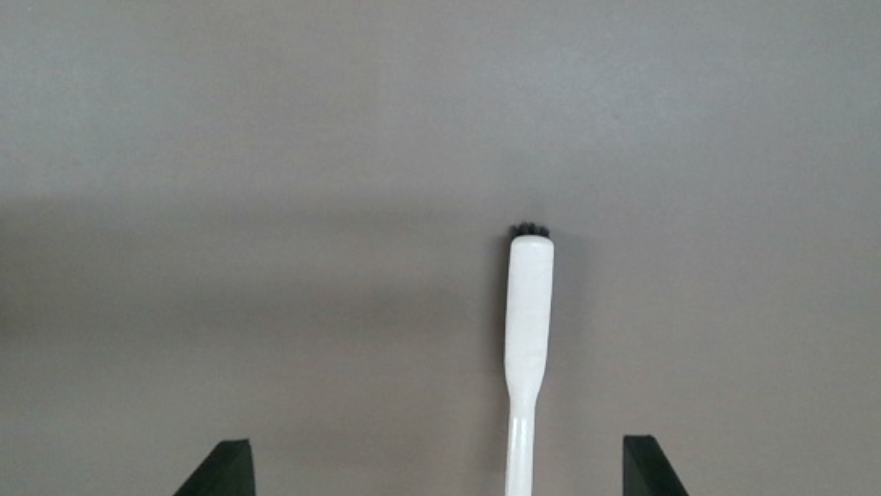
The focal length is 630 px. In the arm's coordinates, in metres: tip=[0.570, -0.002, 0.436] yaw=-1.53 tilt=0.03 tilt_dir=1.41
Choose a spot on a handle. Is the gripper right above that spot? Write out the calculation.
Handle: at (520, 423)
Where the gripper would land: (475, 232)
Error right in the image ≈ 0.039 m
Error up in the image ≈ -0.168 m
Image right, in the arm's axes = (cos(yaw), sin(yaw)) = (cos(-1.53), sin(-1.53)) = (0.041, -0.999)
Image up, in the arm's axes = (-sin(yaw), cos(yaw)) = (0.999, 0.041)
Move = error right * image right + error up * image up = 0.039 * (0.041, -0.999) + (-0.168) * (0.999, 0.041) = (-0.166, -0.046) m
New position = tip + move = (0.570, -0.002) + (-0.166, -0.046) = (0.404, -0.048) m
Length of the move = sqrt((-0.166)^2 + (-0.046)^2) = 0.172 m
Lined up (within 0.02 m)? 0.172 >= 0.02, so no
